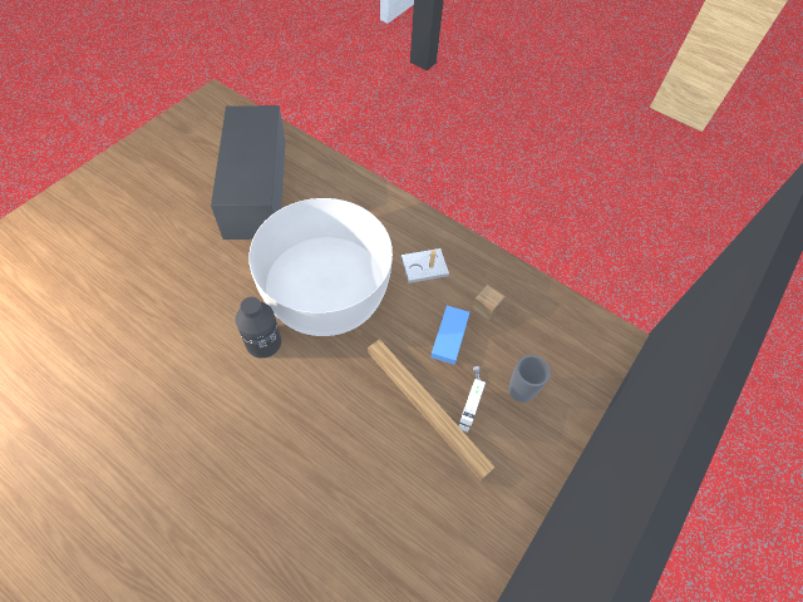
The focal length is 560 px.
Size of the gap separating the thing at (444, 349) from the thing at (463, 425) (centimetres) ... 5.1
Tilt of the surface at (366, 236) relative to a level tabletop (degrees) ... 81
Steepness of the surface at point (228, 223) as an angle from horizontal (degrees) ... 90
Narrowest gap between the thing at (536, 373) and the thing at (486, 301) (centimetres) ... 11.0
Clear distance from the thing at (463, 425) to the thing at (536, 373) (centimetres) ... 4.4
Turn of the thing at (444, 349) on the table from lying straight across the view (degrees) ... 73
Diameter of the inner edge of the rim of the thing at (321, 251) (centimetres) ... 23.1
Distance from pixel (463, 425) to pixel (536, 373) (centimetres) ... 14.6
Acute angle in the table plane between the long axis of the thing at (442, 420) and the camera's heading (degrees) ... 44
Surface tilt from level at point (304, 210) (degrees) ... 88
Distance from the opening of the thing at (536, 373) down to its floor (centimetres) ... 7.4
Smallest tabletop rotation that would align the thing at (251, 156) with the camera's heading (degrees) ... 8
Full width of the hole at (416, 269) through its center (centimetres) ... 2.5
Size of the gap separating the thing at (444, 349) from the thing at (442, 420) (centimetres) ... 5.1
